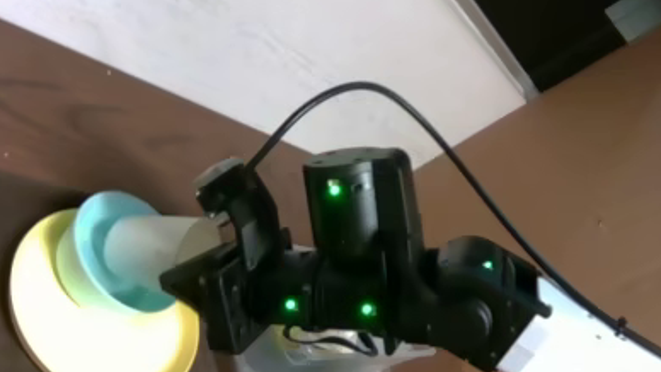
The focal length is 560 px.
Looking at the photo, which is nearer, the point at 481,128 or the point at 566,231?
the point at 566,231

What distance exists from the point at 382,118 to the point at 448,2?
26.0 centimetres

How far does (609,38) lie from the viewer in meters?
1.128

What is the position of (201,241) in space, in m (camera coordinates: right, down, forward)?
(-0.108, 0.047, 0.464)

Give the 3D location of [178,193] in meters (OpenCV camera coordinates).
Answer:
(-0.183, 0.010, 0.672)

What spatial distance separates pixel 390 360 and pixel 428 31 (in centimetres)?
49.2

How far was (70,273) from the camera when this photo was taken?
0.466 metres

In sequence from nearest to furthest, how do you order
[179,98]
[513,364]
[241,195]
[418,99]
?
1. [513,364]
2. [241,195]
3. [179,98]
4. [418,99]

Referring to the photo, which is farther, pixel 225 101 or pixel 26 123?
pixel 225 101

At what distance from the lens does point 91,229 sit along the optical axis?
49.0 cm

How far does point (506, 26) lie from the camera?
40.86 inches

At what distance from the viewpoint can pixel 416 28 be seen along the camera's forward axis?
33.06 inches

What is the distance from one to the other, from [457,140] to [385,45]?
42.0cm

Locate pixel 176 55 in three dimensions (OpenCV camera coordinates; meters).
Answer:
(-0.195, -0.164, 0.717)

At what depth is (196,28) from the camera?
2.277 feet

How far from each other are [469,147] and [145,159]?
75.1cm

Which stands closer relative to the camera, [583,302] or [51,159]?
[583,302]

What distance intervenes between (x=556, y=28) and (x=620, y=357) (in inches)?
36.97

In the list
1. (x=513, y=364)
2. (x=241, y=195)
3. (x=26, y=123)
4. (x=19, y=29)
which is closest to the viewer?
(x=513, y=364)

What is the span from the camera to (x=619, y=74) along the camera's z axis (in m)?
1.065

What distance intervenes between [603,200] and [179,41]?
2.602 feet

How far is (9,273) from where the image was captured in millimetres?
446

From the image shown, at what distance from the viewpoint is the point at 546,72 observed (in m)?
1.163
